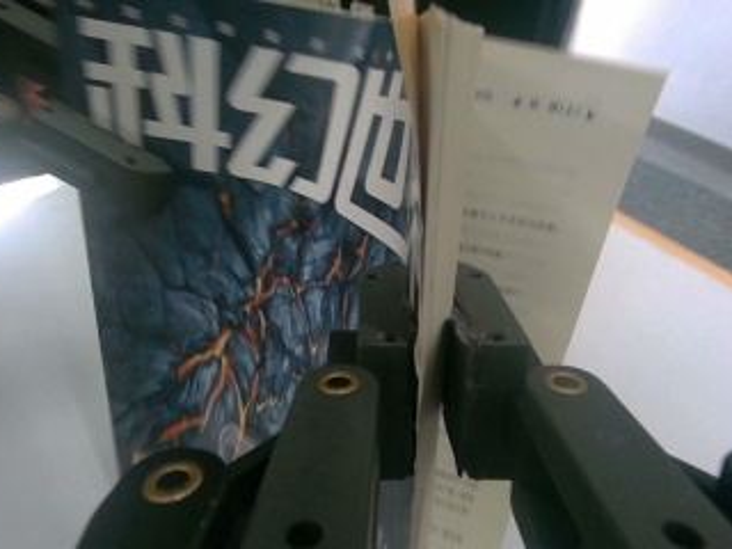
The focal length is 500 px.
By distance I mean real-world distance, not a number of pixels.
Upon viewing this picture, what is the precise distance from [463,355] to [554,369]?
0.013 metres

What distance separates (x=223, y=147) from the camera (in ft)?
0.515

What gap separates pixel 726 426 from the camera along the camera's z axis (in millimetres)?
299

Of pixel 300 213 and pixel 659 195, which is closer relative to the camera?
pixel 300 213

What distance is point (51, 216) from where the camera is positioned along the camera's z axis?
1.531ft

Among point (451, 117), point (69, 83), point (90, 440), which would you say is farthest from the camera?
point (90, 440)

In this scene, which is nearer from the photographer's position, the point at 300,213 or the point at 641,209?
the point at 300,213

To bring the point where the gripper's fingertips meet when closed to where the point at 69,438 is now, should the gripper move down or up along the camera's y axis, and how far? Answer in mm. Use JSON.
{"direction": "down", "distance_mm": 94}

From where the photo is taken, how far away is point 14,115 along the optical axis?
142mm

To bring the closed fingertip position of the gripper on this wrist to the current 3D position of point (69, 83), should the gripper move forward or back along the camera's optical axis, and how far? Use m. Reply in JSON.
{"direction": "forward", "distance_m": 0.040}

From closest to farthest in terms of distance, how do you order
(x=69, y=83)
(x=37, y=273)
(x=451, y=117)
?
(x=451, y=117)
(x=69, y=83)
(x=37, y=273)

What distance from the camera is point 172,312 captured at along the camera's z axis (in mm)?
180

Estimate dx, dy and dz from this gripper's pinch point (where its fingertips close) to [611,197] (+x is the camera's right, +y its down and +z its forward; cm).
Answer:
(5.6, -2.7, 2.2)

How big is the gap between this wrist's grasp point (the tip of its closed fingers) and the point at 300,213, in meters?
0.066

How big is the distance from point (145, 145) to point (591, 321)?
318 millimetres

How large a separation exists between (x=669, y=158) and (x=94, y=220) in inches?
74.53

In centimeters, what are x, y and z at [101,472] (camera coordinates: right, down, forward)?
(-15.4, 11.6, 29.3)

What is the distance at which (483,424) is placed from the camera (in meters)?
0.075

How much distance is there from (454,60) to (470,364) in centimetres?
4.3

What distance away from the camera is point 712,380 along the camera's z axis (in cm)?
32.2

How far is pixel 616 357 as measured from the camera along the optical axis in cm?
33.6

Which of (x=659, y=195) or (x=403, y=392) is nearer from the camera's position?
(x=403, y=392)

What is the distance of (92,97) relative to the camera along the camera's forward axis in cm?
15.3

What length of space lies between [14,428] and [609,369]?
0.385 m

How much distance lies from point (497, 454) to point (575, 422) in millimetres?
20

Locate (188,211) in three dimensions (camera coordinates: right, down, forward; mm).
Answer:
(-58, -21, 164)

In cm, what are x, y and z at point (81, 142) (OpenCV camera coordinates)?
(-8.2, -3.8, 14.4)
